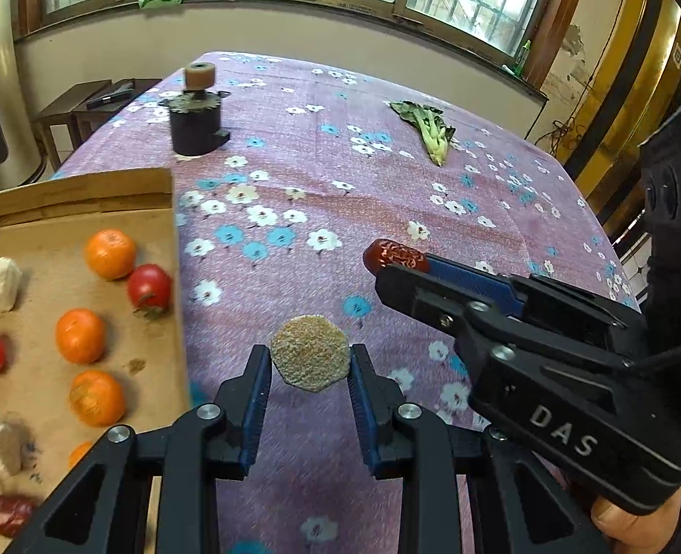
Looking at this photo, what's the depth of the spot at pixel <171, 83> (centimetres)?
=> 35.8 cm.
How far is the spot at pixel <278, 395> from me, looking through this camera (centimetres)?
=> 16.8 cm.
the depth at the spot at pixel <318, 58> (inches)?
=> 39.7 in.
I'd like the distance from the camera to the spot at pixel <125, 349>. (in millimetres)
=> 148 mm.
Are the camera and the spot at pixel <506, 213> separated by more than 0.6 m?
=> No.
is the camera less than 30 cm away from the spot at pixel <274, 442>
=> Yes.
